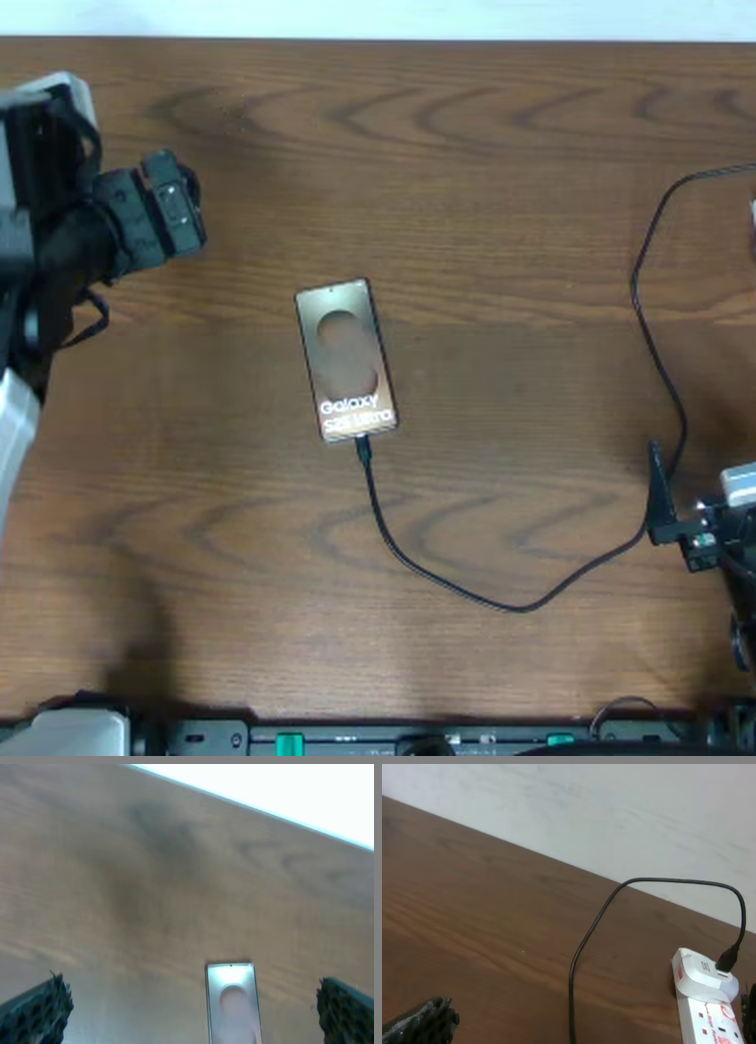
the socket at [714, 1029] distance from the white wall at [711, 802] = 40.0 cm.
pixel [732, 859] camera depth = 55.0 cm.
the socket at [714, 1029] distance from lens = 29.6 cm.
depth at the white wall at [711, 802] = 51.8 cm.
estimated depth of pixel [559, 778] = 55.9 cm.
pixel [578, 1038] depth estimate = 27.8 cm.
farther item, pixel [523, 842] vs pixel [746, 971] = Pixel [523, 842].
